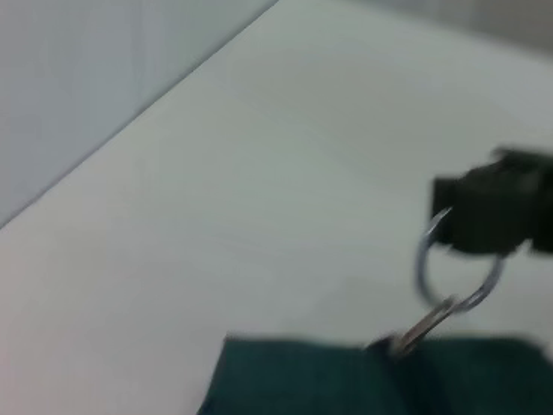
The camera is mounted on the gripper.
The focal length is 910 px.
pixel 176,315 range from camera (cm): 51
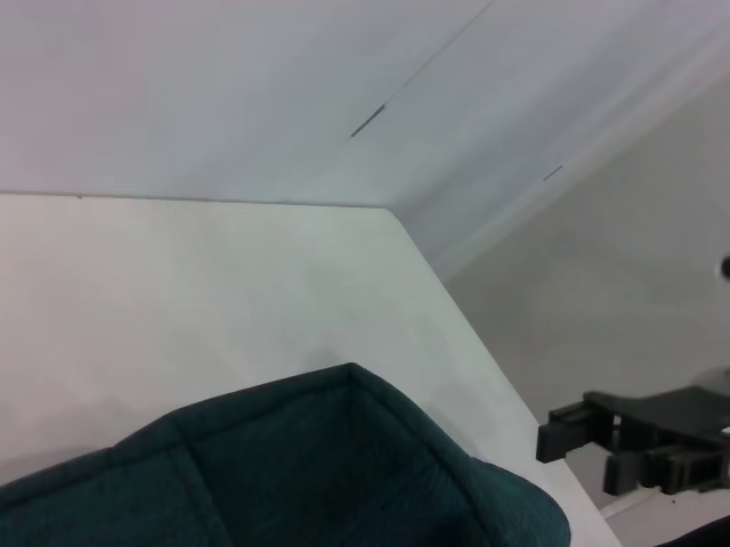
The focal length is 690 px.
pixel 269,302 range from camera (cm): 58
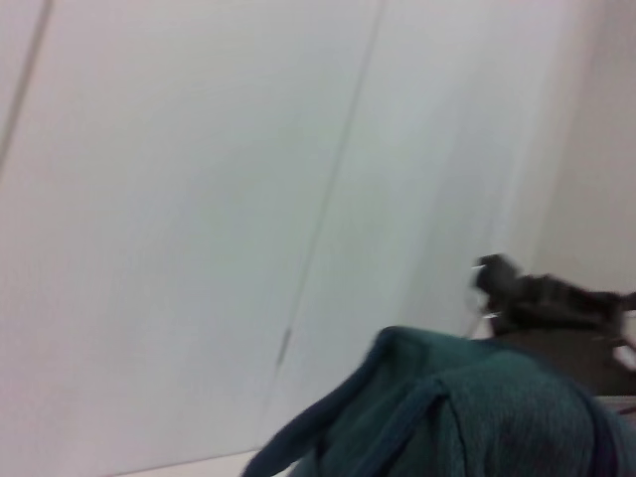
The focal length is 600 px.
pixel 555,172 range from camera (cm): 141
